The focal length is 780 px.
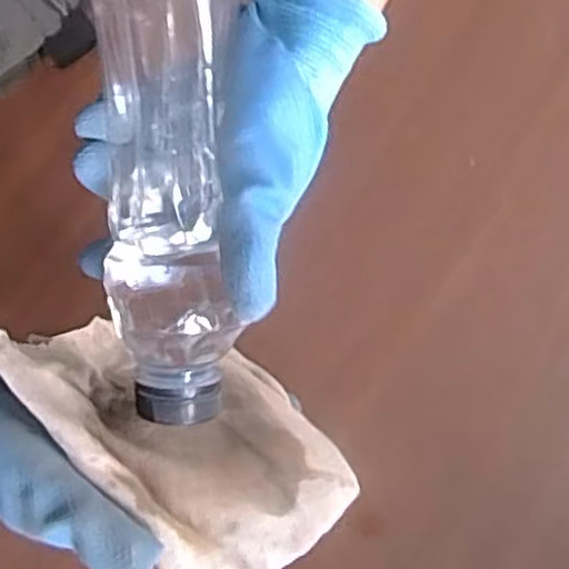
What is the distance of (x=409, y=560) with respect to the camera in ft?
1.432

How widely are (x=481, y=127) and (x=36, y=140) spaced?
290 mm

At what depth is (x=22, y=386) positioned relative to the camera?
13.03 inches

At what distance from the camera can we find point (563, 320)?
48.7cm

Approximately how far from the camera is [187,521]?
349mm

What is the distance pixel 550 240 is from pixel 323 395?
0.170 metres

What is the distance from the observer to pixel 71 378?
0.368 metres

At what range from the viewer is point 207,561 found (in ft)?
1.098

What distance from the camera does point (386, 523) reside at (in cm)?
44.2

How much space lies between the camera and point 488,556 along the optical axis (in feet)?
1.441

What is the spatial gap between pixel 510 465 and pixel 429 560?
0.230 ft

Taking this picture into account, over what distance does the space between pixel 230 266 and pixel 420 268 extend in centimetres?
20.7

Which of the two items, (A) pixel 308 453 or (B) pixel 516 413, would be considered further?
(B) pixel 516 413

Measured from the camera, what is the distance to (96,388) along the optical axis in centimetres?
37.6

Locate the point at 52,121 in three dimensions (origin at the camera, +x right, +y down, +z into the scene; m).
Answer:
(-0.155, -0.108, 0.503)

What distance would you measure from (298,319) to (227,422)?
4.12 inches

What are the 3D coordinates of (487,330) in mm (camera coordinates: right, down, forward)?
(116, 27, 482)

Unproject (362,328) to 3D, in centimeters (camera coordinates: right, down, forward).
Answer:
(4.4, 2.6, 47.6)

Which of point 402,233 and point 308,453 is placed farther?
point 402,233

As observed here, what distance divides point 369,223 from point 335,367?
9.5cm
